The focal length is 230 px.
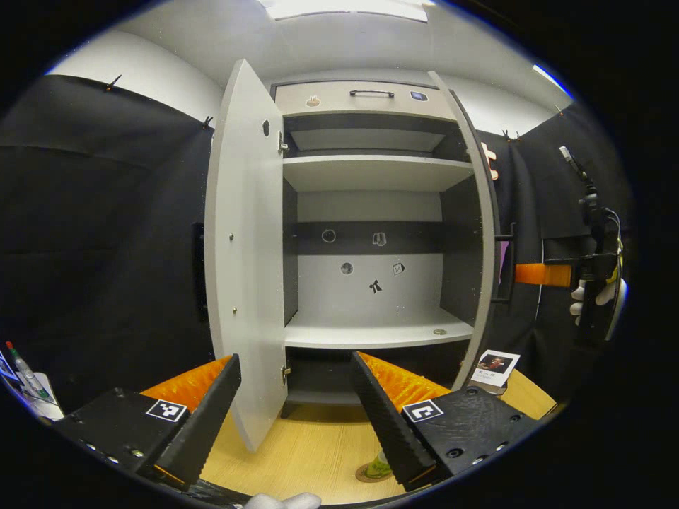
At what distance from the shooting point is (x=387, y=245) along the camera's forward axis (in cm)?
71.6

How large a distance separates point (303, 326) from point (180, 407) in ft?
1.734

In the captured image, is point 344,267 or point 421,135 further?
point 344,267

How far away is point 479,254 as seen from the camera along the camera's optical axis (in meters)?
0.482

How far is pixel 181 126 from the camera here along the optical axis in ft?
2.193

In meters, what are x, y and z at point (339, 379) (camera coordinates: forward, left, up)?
(0.577, -0.016, -0.413)

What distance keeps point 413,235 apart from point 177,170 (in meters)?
0.958

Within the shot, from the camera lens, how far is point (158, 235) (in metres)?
0.668

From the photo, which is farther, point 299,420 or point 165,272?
point 165,272

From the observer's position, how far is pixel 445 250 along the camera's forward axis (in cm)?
70.2

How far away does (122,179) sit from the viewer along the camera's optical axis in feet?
1.513

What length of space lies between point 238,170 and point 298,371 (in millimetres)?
645

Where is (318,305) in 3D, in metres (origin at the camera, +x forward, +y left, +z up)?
(0.726, 0.065, -0.189)

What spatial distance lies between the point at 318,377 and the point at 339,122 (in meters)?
0.798

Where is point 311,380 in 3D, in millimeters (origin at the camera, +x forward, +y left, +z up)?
(565, 66, -413)

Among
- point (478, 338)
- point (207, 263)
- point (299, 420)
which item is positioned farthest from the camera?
point (299, 420)

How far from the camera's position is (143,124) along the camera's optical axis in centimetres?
46.4

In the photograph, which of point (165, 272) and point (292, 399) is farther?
point (165, 272)

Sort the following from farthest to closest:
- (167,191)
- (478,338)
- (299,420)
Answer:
(167,191) > (299,420) > (478,338)

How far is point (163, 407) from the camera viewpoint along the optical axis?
5.2 cm

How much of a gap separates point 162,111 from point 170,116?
0.185 feet

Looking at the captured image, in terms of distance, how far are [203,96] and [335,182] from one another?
1.372 metres

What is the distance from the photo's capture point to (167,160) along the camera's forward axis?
0.648 m
